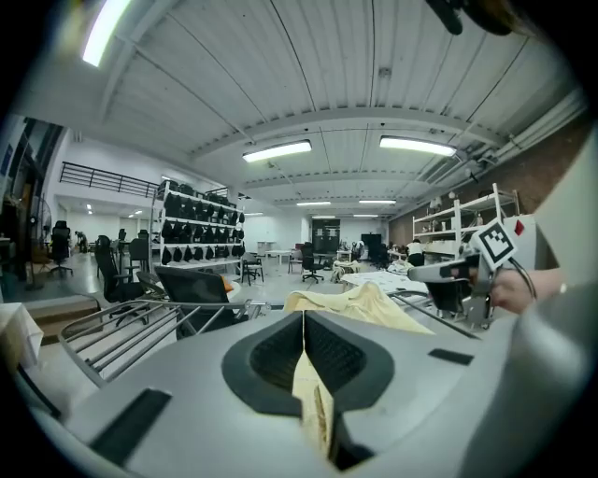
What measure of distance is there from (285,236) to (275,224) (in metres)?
0.612

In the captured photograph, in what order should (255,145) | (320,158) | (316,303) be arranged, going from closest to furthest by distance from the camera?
(316,303)
(255,145)
(320,158)

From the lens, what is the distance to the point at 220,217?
2858 mm

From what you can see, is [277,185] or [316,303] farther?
[277,185]

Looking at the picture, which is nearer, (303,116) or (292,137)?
(303,116)

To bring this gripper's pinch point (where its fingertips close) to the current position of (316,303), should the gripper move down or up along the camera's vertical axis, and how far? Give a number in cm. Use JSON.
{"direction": "down", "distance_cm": 16.6}

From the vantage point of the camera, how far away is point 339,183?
397.8cm

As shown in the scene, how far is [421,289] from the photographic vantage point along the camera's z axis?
890 millimetres

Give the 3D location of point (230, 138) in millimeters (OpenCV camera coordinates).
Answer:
(-1211, -1742, 1950)

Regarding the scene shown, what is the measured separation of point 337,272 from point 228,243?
2.993 meters

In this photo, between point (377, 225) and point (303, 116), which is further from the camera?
point (377, 225)

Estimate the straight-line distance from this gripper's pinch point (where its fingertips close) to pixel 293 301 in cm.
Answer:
38.0

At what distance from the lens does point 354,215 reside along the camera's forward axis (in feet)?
16.318

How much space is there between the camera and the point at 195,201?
2196mm

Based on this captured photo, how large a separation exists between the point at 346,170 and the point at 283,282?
339.7 cm

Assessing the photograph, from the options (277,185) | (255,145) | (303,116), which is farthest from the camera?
(277,185)

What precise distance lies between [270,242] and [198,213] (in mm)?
3140

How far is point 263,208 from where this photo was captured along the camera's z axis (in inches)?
206.56

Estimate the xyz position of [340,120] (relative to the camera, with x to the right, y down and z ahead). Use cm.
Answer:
(51.9, -157.4, 148.8)

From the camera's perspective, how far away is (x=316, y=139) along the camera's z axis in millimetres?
2177

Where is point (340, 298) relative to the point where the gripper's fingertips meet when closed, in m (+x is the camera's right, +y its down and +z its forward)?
(0.140, 0.166, 0.386)

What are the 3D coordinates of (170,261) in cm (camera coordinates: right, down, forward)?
(-209.8, 35.2, 176.7)

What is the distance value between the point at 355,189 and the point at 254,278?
13.944ft

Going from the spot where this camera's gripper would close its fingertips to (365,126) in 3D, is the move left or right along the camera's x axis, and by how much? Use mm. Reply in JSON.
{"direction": "right", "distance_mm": 990}

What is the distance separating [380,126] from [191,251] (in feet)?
12.362

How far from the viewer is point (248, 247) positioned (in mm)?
5484

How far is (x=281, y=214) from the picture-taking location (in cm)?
514.6
